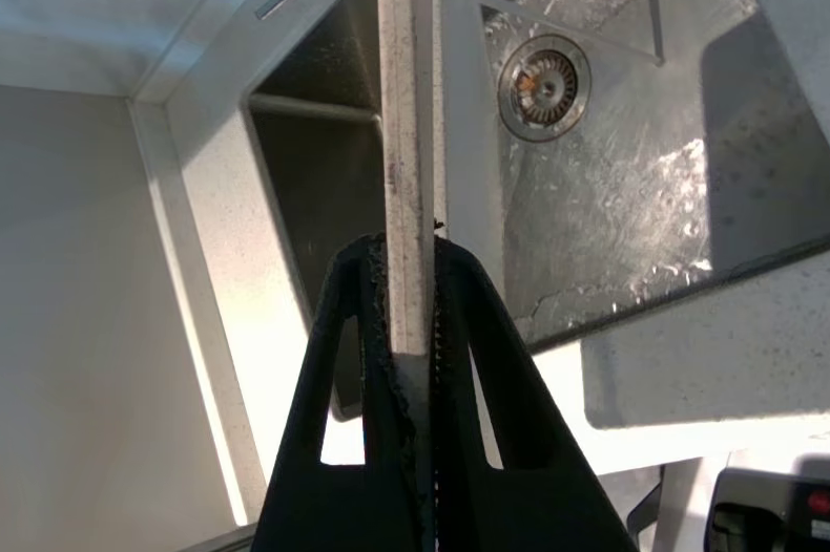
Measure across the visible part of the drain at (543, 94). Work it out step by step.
Actual size ≈ 11.4 cm
Edges: (543, 36), (543, 141)
Apparent size = 141 − 36 = 105 px
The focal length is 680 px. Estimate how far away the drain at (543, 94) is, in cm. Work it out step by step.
Depth = focal length × actual size / apparent size = 680 × 11.4 / 105 = 73.8 cm
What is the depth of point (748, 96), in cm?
59.6
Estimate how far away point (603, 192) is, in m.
0.702
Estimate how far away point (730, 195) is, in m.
0.612
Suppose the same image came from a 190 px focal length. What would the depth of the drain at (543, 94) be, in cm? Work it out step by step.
Depth = focal length × actual size / apparent size = 190 × 11.4 / 105 = 20.6 cm
